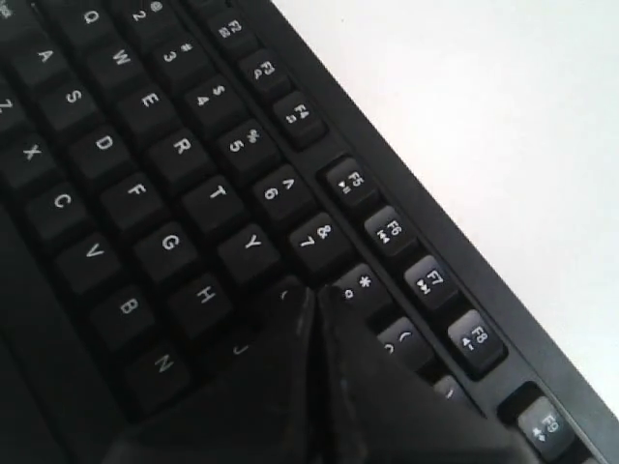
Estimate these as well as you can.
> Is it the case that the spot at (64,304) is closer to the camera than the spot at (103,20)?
Yes.
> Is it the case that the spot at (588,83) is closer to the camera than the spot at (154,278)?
No.
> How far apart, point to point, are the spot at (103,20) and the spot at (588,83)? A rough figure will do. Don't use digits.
Eighteen centimetres.
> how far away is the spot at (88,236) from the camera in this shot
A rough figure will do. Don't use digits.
Fourteen centimetres.
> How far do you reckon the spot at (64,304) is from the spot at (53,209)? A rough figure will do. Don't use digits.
Three centimetres.
